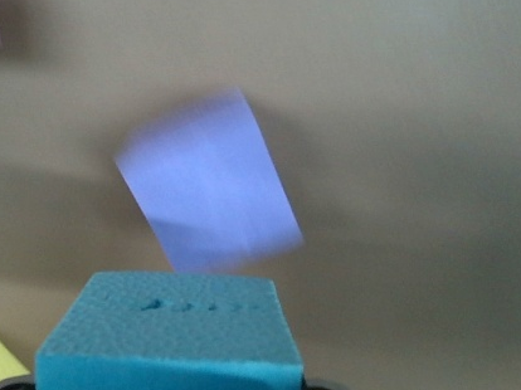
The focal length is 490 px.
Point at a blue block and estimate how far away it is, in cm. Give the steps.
Position in the image: (169, 373)
Edge pixels: (37, 375), (302, 375)
Size in pixels = 302 - 37 = 265 px
Real size ≈ 6.0 cm
Depth = focal length * real size / size in pixels = 490 * 6.0 / 265 = 11.1 cm
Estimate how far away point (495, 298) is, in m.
0.295
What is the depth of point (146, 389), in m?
0.108
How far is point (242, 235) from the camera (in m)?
0.204
